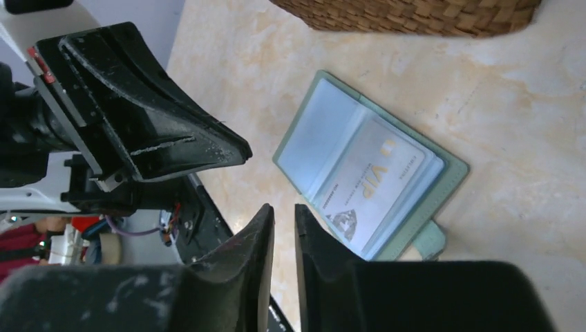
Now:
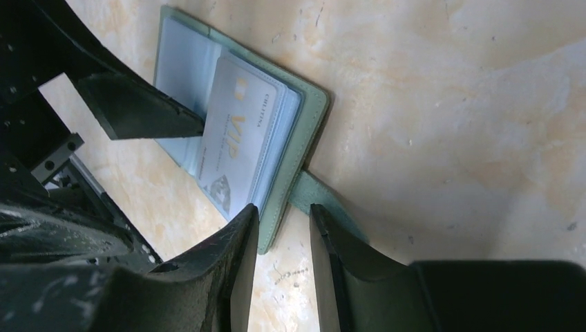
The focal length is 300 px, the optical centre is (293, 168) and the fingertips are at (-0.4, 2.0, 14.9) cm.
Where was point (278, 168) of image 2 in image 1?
[412, 214]
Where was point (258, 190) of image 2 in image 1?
[387, 227]
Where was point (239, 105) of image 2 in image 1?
[383, 159]
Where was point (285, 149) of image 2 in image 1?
[422, 200]
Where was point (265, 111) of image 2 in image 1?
[410, 168]
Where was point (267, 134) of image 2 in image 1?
[408, 186]
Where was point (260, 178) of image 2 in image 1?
[391, 218]
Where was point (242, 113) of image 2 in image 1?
[385, 165]
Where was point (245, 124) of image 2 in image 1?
[387, 174]
